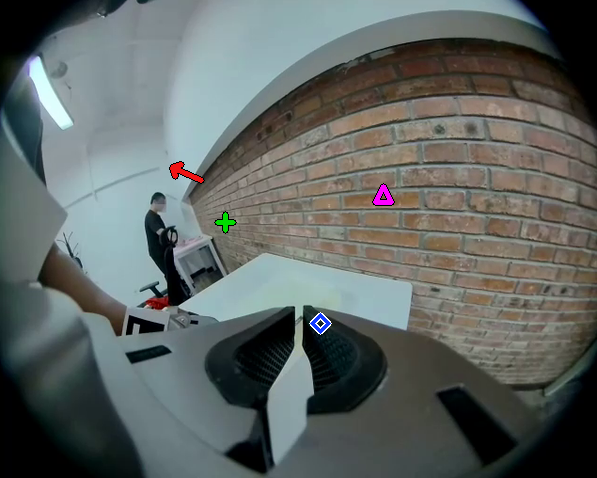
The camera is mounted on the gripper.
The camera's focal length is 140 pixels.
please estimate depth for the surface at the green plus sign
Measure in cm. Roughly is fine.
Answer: 127 cm
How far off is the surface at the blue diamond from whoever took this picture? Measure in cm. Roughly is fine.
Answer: 6 cm
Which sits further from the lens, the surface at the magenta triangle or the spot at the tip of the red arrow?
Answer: The spot at the tip of the red arrow
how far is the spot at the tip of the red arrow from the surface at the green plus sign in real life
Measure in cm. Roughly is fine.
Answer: 153 cm
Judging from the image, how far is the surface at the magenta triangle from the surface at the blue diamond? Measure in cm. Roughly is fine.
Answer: 42 cm
